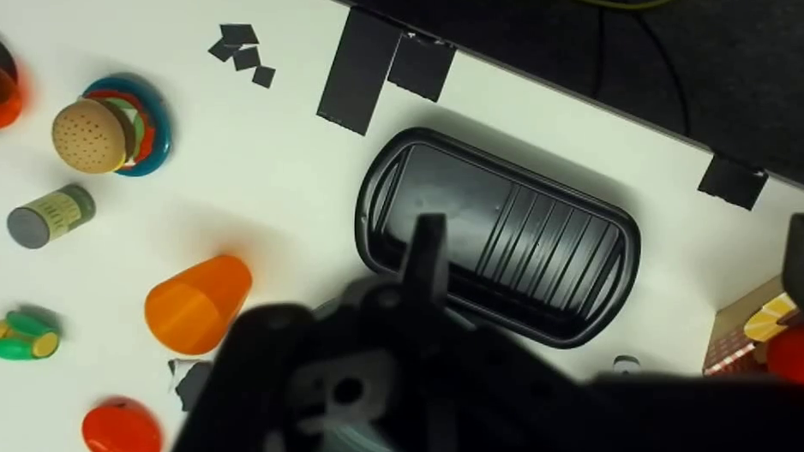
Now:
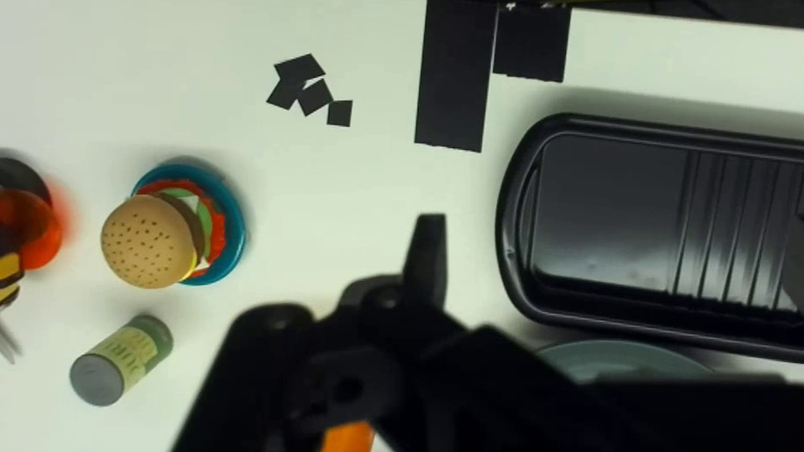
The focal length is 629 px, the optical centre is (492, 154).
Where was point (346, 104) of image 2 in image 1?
[270, 71]
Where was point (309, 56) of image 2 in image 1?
[248, 26]
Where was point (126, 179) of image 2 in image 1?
[82, 78]
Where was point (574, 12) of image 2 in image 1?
[457, 54]
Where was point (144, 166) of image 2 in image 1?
[98, 72]
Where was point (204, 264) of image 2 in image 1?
[131, 162]
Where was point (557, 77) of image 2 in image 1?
[433, 98]
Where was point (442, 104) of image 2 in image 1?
[343, 92]
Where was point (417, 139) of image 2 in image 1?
[318, 112]
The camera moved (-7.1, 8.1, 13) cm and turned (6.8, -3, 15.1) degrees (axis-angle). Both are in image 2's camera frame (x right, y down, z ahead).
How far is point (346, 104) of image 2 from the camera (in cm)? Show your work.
In image 1: (270, 71)
Lens distortion: small
Without the rotation = (270, 71) rotated by (-6.8, 3, -15.1) degrees = (303, 201)
Shift in y = 201 − 104 = 97 px
Pixels from centre = 201 − 154 = 47 px
Depth = (focal length × move down − pixels from centre × move ahead) ÷ shift = (629 × 8.1 − 47 × 13) ÷ 97 = (5094.9 − 611) ÷ 97 = 4483.9 ÷ 97 = 46.2 cm
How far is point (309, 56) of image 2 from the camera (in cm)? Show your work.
In image 1: (248, 26)
Lens distortion: small
Without the rotation = (248, 26) rotated by (-6.8, 3, -15.1) degrees = (273, 164)
Shift in y = 164 − 56 = 108 px
Pixels from centre = 164 − 154 = 10 px
Depth = (focal length × move down − pixels from centre × move ahead) ÷ shift = (629 × 8.1 − 10 × 13) ÷ 108 = (5094.9 − 130) ÷ 108 = 4964.9 ÷ 108 = 46.0 cm
